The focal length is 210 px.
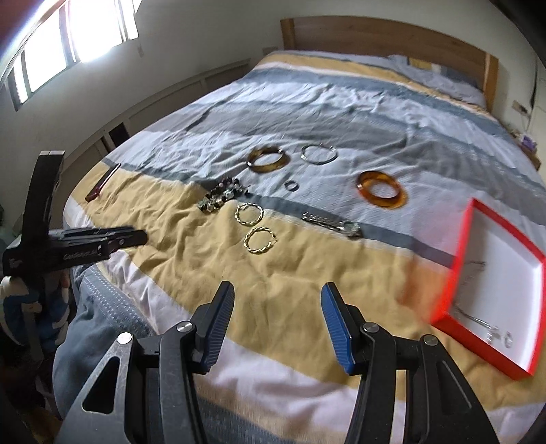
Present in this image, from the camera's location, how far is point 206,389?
14.8 centimetres

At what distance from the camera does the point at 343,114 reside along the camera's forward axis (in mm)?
485

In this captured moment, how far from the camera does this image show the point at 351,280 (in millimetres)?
212

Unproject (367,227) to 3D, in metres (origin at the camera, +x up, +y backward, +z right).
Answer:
(0.006, -0.253, 0.115)

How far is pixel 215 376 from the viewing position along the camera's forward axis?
0.521 feet

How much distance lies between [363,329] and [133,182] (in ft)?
1.765

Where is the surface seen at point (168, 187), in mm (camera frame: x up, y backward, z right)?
(88, -367, -214)

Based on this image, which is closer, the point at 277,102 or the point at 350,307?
the point at 350,307

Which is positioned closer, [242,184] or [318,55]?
[242,184]

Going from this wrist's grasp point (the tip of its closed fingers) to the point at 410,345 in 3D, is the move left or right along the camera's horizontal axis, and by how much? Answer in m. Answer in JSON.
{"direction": "right", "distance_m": 0.054}

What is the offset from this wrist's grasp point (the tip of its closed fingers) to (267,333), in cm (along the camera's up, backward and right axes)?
(-6.1, -5.8, -1.1)

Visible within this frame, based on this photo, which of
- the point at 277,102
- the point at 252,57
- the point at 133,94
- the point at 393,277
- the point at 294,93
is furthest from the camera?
the point at 252,57

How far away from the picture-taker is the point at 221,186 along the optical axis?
1.115 feet

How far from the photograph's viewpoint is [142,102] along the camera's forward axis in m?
1.011

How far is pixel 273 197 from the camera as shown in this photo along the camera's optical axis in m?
0.309

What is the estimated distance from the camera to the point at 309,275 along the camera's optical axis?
0.222m

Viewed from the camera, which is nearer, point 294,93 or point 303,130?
point 303,130

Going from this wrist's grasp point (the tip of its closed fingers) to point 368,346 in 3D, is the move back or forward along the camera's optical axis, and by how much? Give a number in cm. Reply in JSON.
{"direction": "back", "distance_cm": 6.0}

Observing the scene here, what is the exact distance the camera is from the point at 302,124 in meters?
0.459

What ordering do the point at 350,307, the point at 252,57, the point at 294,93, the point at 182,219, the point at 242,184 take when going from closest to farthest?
1. the point at 350,307
2. the point at 182,219
3. the point at 242,184
4. the point at 294,93
5. the point at 252,57

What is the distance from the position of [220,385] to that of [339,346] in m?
0.141

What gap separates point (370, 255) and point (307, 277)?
7.8cm

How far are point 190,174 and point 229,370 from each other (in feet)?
1.140

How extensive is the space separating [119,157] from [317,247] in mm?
744

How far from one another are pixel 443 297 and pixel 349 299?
0.362ft

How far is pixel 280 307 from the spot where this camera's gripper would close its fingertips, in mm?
76

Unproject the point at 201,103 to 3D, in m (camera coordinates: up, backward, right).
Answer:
(0.569, -0.756, -0.336)
